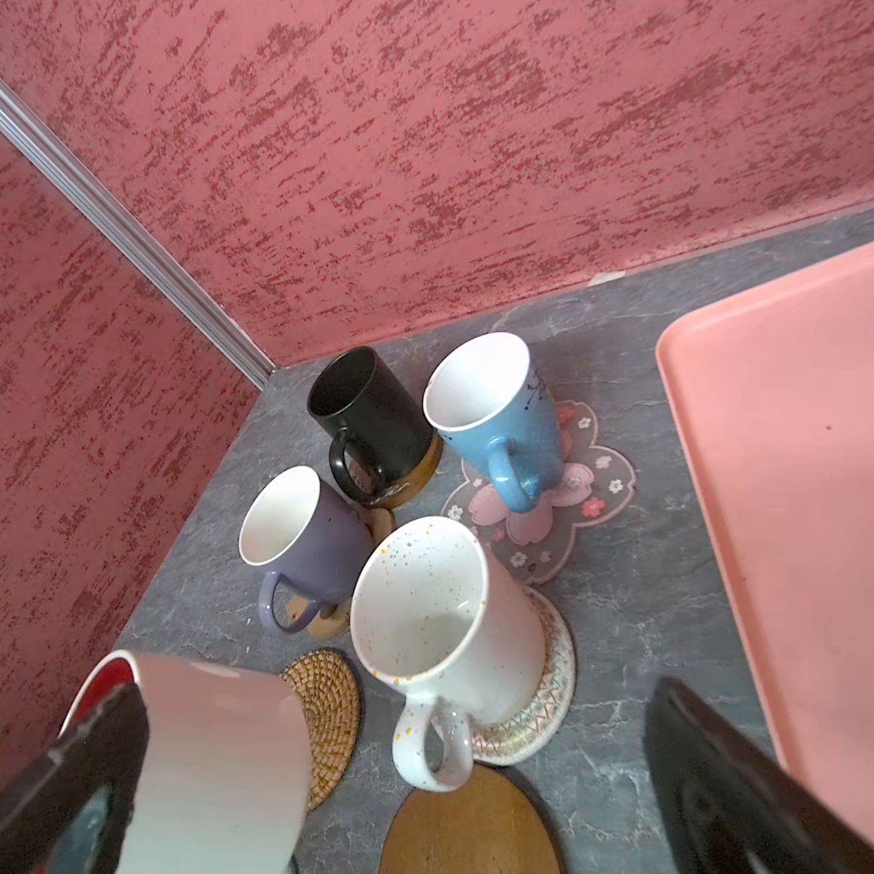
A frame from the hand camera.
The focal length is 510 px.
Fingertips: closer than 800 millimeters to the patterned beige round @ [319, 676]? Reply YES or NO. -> YES
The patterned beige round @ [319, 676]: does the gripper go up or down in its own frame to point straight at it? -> down
